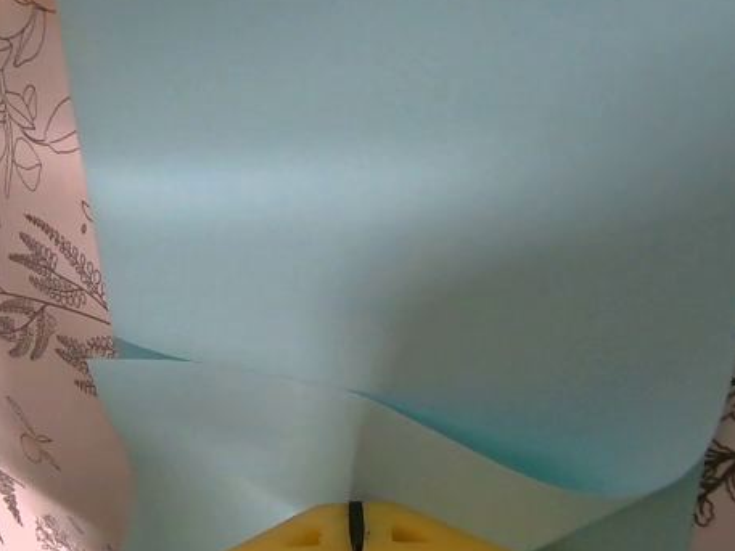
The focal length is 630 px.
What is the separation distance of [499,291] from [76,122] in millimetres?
78

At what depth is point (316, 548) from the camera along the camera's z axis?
0.245 ft

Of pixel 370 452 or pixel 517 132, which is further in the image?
pixel 370 452

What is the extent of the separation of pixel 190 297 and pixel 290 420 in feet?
0.085

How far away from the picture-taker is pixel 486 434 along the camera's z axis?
7.7 centimetres

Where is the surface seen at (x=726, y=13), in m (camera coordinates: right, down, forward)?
(0.030, -0.022, 0.054)

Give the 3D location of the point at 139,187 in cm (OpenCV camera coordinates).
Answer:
(-3.7, -1.4, 10.1)

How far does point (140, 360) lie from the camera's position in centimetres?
11.2

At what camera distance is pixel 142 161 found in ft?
0.324

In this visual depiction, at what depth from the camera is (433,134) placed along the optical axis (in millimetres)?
71

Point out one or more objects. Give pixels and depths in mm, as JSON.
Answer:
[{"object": "sheet", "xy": [441, 153], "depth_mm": 71}]

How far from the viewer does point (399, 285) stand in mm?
79

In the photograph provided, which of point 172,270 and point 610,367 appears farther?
point 172,270

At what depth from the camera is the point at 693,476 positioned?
6.6cm

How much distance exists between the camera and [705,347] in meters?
0.062

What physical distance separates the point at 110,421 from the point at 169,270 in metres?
0.041

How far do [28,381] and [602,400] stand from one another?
0.127m
